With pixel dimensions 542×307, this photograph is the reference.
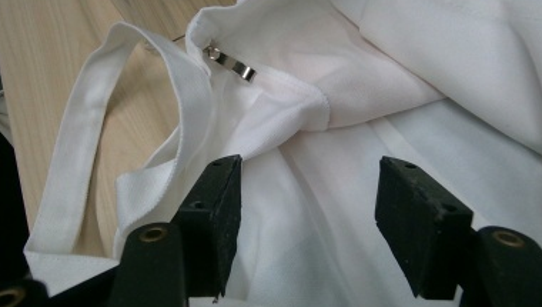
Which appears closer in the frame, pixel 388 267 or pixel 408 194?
pixel 408 194

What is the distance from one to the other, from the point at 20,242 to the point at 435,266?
1.115 feet

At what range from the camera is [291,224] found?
15.9 centimetres

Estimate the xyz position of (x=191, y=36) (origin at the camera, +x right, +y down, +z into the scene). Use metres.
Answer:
(-0.042, -0.062, 0.166)

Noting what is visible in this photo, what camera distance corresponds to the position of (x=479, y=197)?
0.166m

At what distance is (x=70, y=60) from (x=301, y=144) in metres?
0.207

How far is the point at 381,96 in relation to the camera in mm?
177

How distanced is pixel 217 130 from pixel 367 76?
9.1 centimetres

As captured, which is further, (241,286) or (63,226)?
(63,226)

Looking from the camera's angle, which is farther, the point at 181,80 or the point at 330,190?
the point at 330,190

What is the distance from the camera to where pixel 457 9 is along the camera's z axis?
0.566 ft

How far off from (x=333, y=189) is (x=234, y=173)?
0.101 metres

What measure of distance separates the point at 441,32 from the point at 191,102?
0.473ft

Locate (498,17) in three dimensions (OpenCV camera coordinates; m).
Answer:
(0.126, -0.075, 0.168)

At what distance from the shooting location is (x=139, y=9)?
0.271m

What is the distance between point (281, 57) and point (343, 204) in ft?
0.331

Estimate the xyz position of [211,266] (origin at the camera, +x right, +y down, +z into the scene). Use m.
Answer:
(-0.014, 0.026, 0.073)

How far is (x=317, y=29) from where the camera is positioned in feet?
0.697

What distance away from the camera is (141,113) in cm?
22.5

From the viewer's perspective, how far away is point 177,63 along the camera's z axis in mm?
155

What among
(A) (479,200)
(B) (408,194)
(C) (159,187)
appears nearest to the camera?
(B) (408,194)

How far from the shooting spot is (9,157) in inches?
12.92

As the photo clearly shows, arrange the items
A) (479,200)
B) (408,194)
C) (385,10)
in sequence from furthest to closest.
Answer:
1. (385,10)
2. (479,200)
3. (408,194)
